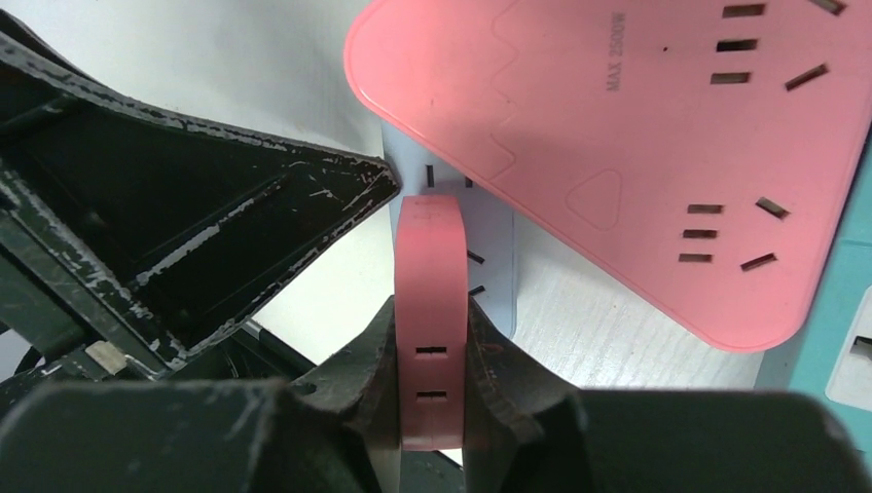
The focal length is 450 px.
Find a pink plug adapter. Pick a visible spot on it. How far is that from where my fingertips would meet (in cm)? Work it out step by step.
Where the fingertips would meet: pixel (434, 299), depth ~ 14.9 cm
Pink plug adapter: pixel (430, 288), depth ~ 10.2 cm
Forward = object depth - fingertip depth = 10.2 - 14.9 = -4.7 cm
Right of the fingertips ~ -0.1 cm
Down from the fingertips ~ -0.8 cm
Total distance = sqrt(forward**2 + right**2 + down**2) = sqrt((-4.7)**2 + (-0.1)**2 + (-0.8)**2) = 4.8 cm
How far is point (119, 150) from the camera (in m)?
0.102
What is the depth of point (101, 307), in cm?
9.7
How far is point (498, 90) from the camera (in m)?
0.100
